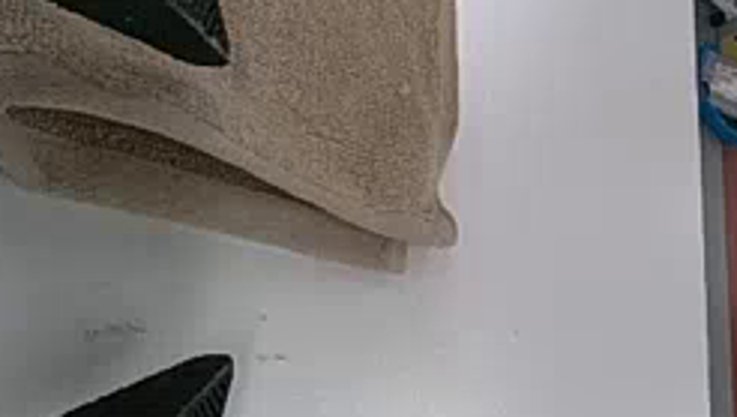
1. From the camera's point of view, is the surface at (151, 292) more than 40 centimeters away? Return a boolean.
False
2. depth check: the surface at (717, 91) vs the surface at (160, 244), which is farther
The surface at (717, 91) sits farther back.
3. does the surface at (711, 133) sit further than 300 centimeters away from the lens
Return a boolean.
False
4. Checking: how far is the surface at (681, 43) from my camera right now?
Approximately 40.8 centimeters.
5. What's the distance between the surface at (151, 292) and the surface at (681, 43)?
Best guess: 36.5 centimeters.
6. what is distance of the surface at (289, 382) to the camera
Looks like 22.8 centimeters.
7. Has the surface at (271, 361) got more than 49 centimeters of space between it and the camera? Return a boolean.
False
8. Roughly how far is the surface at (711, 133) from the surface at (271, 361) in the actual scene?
Around 215.0 centimeters, point to point.
